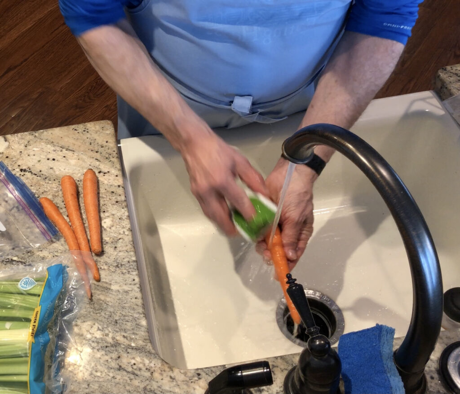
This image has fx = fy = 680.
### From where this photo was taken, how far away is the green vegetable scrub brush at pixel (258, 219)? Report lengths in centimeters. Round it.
Approximately 107 cm.

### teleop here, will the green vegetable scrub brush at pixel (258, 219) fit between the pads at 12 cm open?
Yes.

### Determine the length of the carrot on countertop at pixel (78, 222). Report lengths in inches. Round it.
I'd guess 7 in.

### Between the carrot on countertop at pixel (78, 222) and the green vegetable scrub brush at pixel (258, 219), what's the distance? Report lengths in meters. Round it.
Just about 0.30 m.

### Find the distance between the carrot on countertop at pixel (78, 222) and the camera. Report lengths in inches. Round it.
Looks like 44 in.

